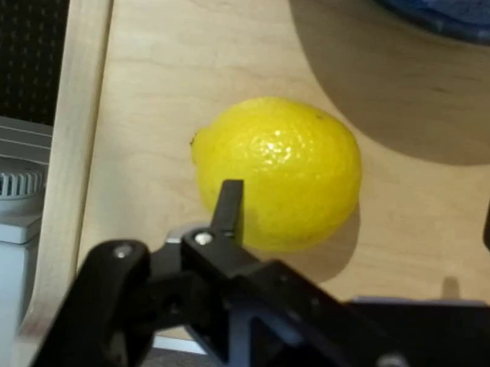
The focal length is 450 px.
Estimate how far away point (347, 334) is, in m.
0.08
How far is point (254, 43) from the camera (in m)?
0.23
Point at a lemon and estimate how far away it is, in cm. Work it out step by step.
Pixel: (276, 144)
Edges: (222, 113), (337, 227)
Size in pixels = √((337 - 222)² + (227 - 113)²) = 162 px
True size ≈ 7.0 cm
Distance = focal length · true size / size in pixels = 450 · 7.0 / 162 = 19.4 cm
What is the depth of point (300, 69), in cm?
23.0
